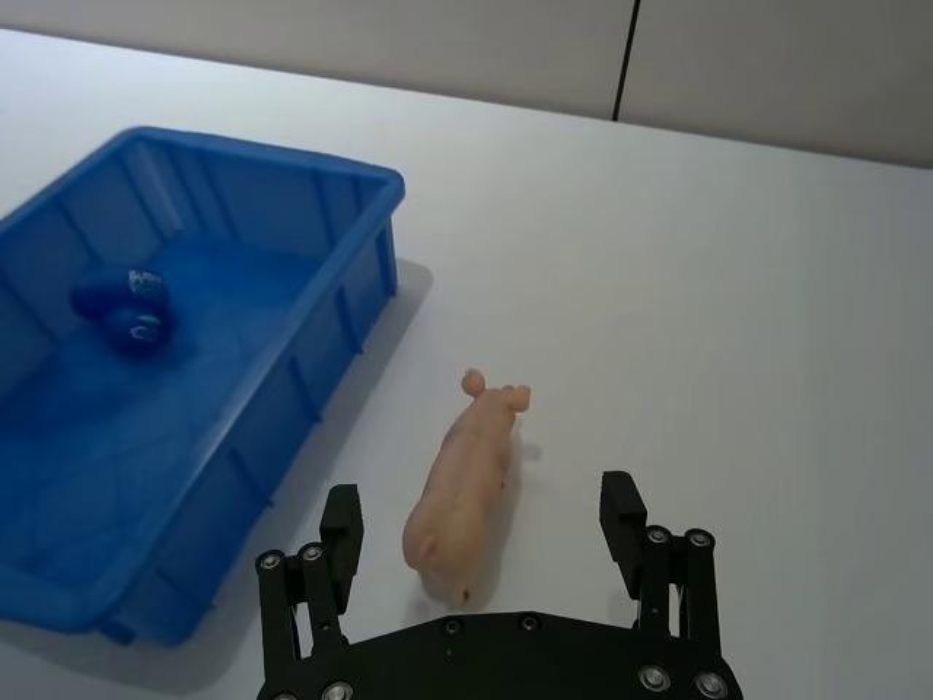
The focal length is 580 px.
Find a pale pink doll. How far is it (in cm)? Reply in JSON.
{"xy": [464, 483], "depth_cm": 21.4}
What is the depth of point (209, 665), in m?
0.219
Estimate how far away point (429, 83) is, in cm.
52.0
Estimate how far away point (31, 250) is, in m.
0.290
